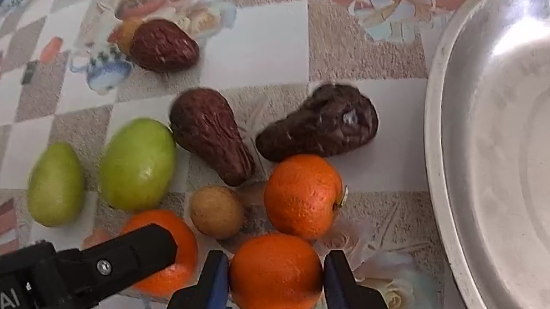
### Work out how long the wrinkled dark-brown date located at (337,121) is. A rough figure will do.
roughly 4 cm

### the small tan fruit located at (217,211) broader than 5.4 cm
no

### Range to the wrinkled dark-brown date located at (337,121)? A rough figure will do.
roughly 13 cm

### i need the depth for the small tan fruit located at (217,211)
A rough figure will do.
roughly 15 cm

